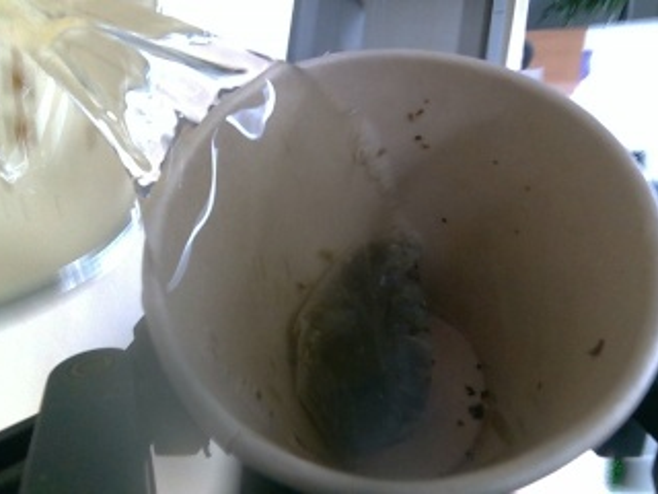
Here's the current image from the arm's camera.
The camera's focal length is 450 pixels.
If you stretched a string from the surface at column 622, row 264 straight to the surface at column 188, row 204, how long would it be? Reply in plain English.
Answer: The surface at column 188, row 204 lies at a distance from the surface at column 622, row 264 of about 7.8 cm.
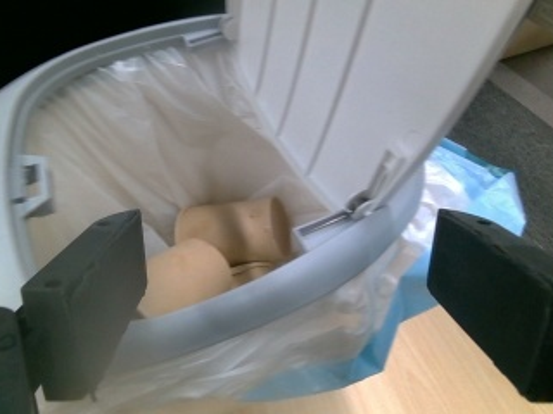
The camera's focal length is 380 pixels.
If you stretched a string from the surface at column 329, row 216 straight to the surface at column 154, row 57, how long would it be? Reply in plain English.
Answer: The surface at column 154, row 57 lies at a distance from the surface at column 329, row 216 of about 15.8 cm.
